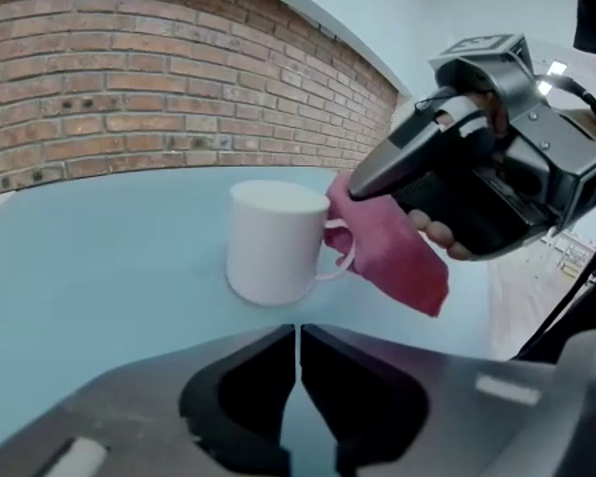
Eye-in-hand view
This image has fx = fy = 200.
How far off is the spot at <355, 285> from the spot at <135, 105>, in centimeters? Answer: 66.3 cm
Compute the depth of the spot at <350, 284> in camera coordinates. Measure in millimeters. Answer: 211 mm
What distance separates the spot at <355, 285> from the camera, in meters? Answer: 0.211 m
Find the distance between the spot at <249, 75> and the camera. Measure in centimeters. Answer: 54.6 cm
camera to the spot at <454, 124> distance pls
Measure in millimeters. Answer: 92 mm
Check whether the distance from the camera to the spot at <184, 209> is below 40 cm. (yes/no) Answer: yes
